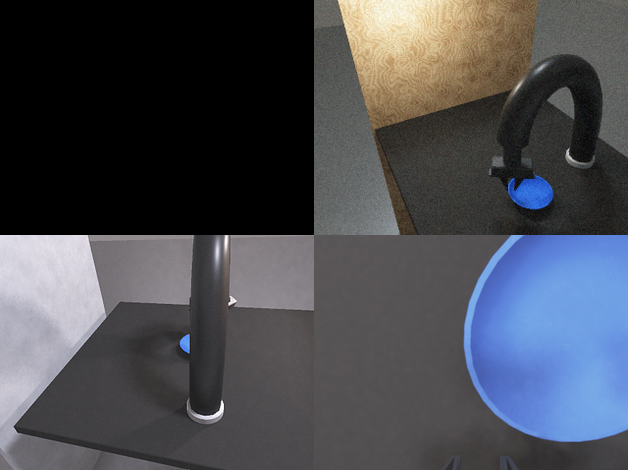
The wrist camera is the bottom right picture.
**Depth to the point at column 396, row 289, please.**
about 143 mm

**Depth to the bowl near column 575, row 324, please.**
about 147 mm

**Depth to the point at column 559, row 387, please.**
about 160 mm

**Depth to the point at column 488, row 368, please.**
about 141 mm

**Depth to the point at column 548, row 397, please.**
about 158 mm

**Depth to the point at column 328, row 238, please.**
about 134 mm

